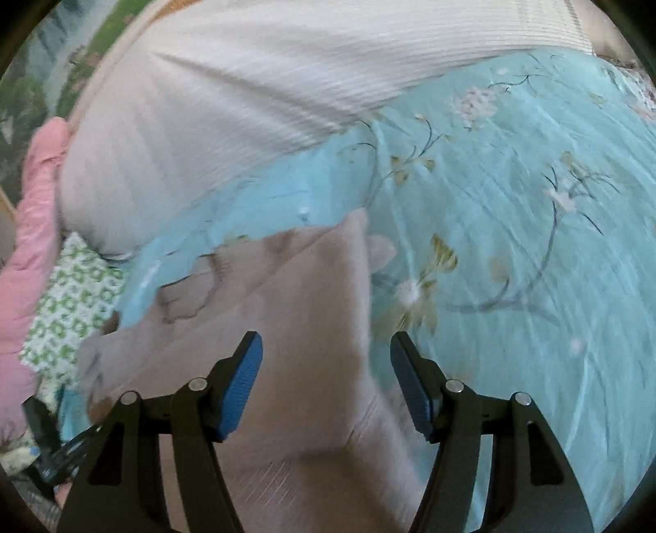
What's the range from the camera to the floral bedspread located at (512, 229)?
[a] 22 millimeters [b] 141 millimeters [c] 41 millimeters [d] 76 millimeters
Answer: [b] 141 millimeters
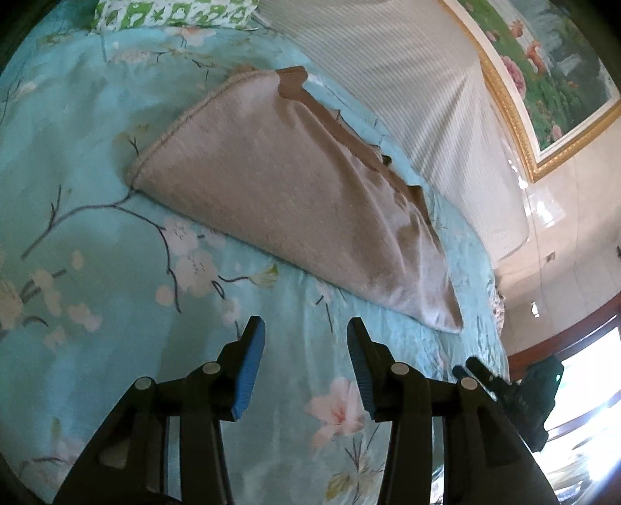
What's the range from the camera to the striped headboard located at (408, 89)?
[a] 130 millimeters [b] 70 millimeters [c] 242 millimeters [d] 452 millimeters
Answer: [d] 452 millimeters
